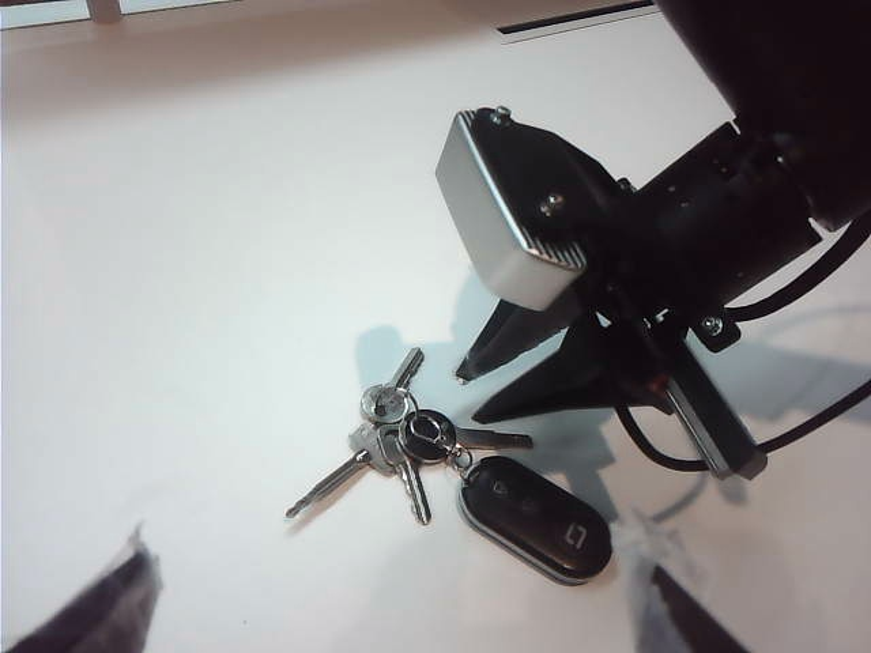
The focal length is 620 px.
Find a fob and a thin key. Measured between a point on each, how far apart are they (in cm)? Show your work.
Fob: pixel (509, 502), depth ≈ 26.9 cm
Thin key: pixel (406, 468), depth ≈ 28.2 cm
Offset across the image ≈ 4.7 cm
Depth offset = 28.2 − 26.9 = 1.3 cm
Distance = √(offset across the image² + depth offset²) = √(4.7² + 1.3²) = 4.9 cm
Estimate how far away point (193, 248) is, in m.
0.355
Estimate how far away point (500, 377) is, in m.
0.329
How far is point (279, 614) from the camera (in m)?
0.237
